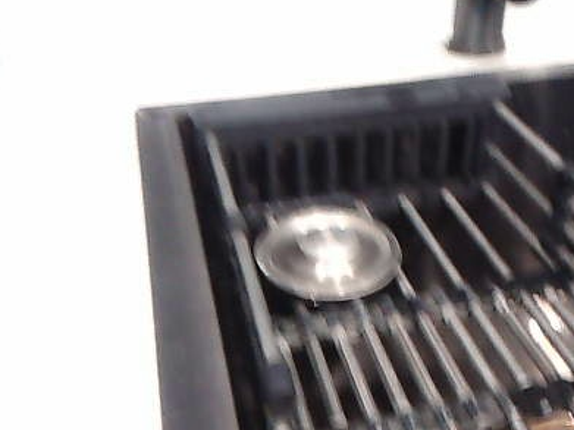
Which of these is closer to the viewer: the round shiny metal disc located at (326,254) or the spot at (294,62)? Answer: The round shiny metal disc located at (326,254).
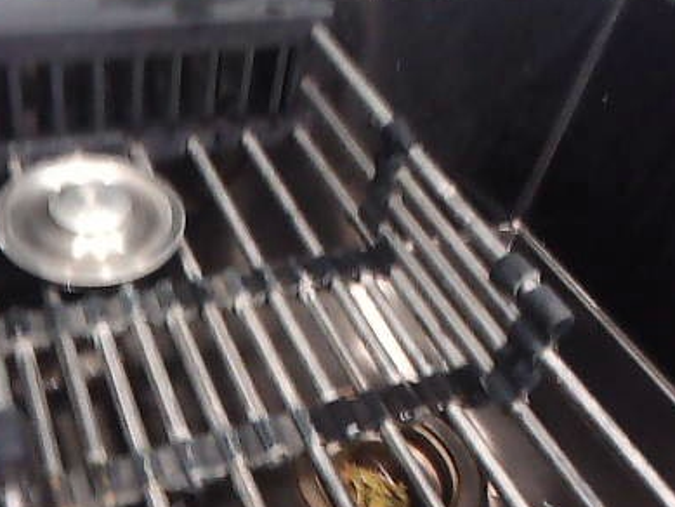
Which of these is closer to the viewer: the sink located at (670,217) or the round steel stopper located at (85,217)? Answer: The round steel stopper.
